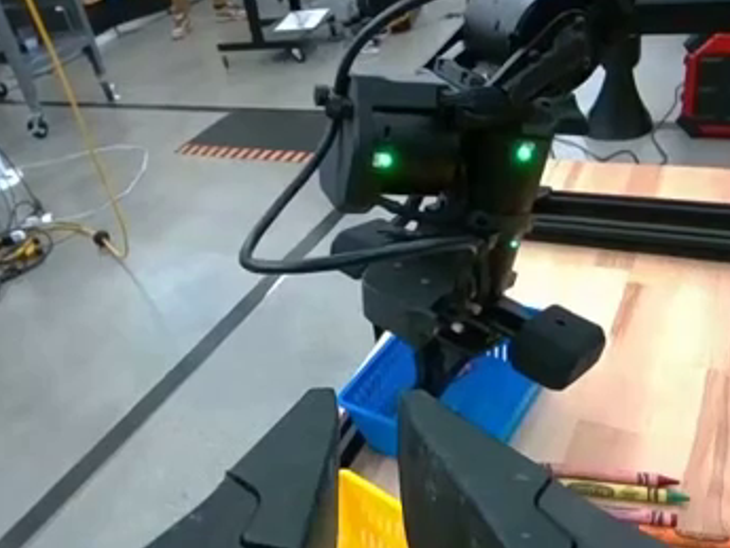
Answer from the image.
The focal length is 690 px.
Pushing the blue bin located at (491, 396) from its left side in the image, would it travel toward the edge or the middle of the photo? Answer: the edge
Sweeping your eyes across from the left edge, would the blue bin located at (491, 396) be seen before or after the midpoint? Answer: after
